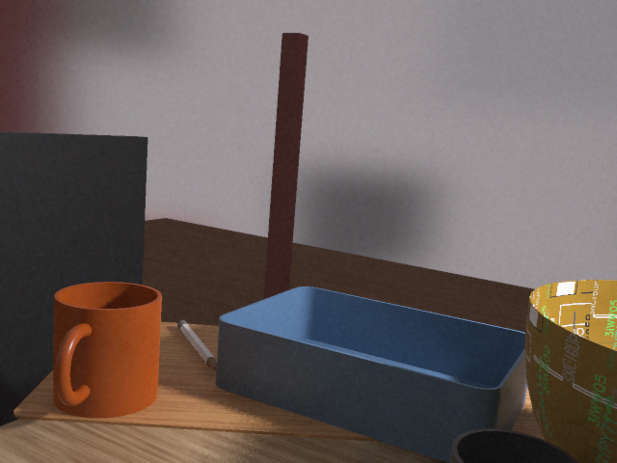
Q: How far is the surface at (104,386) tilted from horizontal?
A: 90°
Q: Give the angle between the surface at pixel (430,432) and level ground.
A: 90°
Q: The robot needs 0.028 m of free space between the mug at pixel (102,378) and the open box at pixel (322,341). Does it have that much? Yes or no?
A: yes
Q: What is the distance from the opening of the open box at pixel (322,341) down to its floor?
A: 0.056 m
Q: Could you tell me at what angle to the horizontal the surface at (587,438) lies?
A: 76°
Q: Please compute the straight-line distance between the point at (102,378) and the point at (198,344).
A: 0.154 m
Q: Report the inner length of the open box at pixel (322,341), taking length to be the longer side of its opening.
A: 0.233 m
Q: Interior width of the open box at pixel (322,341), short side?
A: 0.154 m
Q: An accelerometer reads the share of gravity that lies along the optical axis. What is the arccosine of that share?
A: 81°
